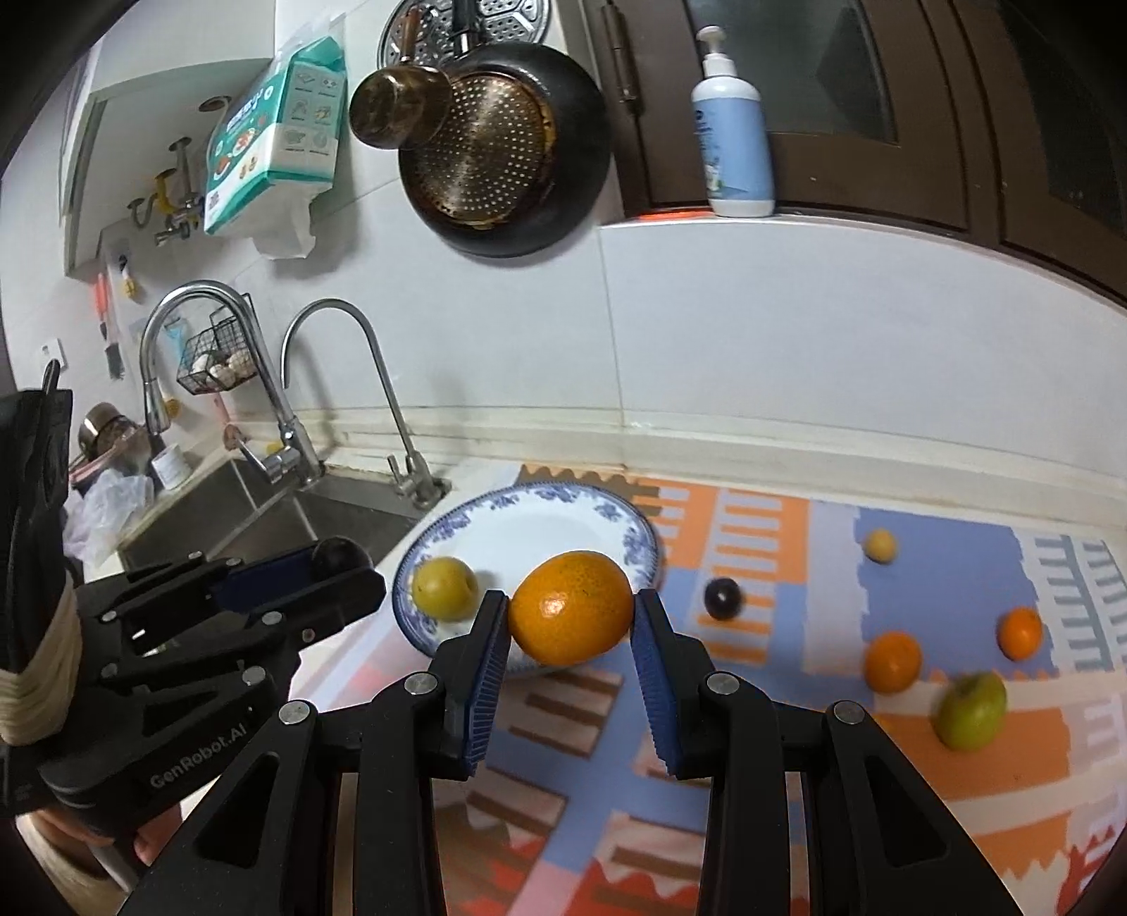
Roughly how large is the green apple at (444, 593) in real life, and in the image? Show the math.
Actual span ≈ 4.7 cm
Endpoints: (444, 556), (444, 620)
Span in pixels = 620 − 556 = 64 px
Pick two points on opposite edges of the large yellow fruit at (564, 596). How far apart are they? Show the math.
Actual span ≈ 2.9 cm
Endpoints: (546, 560), (594, 655)
Span in pixels = √((594 − 546)² + (655 − 560)²) = 106 px
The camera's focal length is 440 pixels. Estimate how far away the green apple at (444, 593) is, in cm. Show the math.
Distance from the camera = focal length × actual span ÷ span in pixels = 440 × 4.7 ÷ 64 = 32.3 cm
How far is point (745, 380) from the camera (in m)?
0.37
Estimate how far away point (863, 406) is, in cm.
33.0
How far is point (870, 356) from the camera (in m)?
0.30
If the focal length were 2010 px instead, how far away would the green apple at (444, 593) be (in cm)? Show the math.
Distance from the camera = focal length × actual span ÷ span in pixels = 2010 × 4.7 ÷ 64 = 147.6 cm
